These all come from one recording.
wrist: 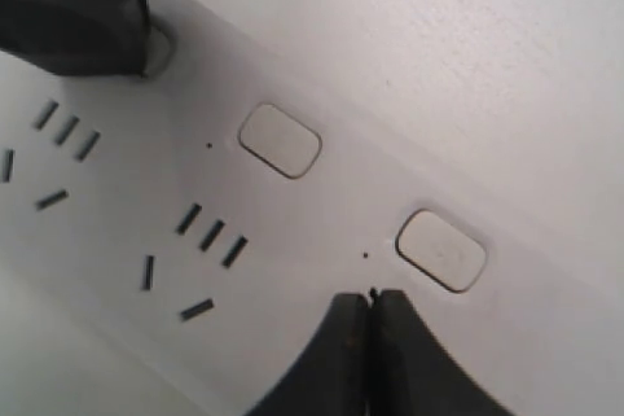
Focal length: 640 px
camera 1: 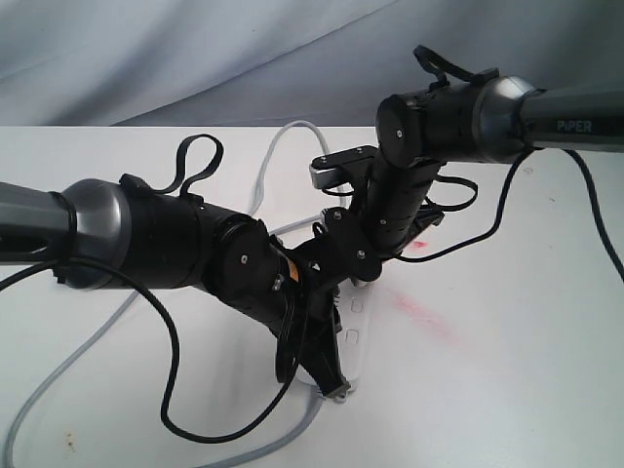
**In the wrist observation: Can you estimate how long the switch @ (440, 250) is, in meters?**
Roughly 0.021 metres.

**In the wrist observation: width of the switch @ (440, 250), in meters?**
Around 0.013 metres across.

